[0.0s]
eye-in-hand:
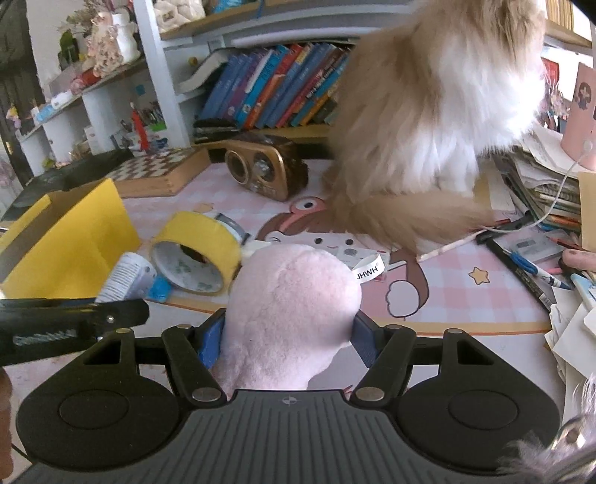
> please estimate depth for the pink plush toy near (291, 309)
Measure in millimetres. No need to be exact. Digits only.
117
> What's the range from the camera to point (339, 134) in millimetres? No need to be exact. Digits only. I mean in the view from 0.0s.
344
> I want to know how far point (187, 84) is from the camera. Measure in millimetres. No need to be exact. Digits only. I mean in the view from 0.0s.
526
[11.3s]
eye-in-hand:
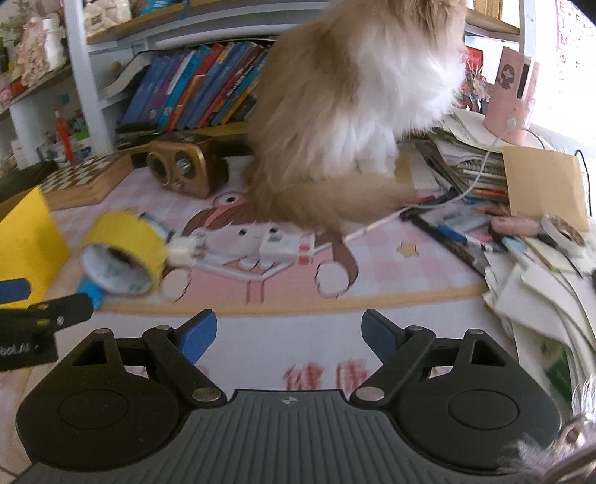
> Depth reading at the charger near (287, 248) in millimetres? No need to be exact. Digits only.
305
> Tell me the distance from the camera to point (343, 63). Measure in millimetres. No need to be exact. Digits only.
264
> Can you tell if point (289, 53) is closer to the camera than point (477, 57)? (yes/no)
Yes
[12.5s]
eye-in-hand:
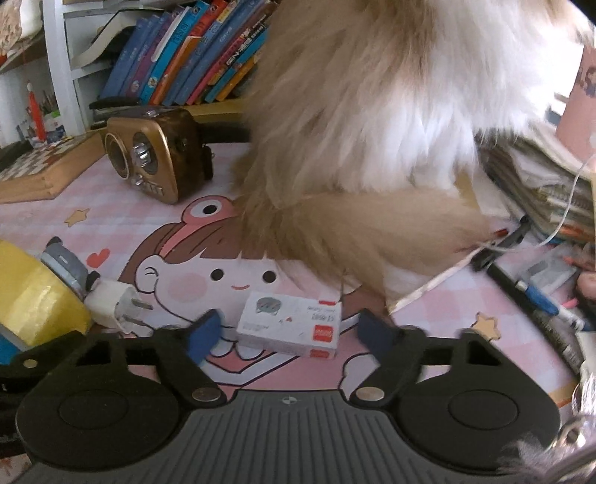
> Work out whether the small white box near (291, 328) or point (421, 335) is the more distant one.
small white box near (291, 328)
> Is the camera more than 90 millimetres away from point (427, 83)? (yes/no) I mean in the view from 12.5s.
Yes
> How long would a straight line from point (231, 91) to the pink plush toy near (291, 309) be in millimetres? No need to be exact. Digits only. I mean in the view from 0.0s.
606
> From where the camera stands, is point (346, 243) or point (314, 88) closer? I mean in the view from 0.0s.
point (346, 243)
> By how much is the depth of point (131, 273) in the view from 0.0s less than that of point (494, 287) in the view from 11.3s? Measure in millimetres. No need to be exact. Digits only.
37
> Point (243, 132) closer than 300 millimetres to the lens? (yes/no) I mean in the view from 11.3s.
No
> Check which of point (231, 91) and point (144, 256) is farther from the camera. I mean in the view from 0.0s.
point (231, 91)
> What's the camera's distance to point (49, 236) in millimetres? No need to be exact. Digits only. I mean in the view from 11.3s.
278
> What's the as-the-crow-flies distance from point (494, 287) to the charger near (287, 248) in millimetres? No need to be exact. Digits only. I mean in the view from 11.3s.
226
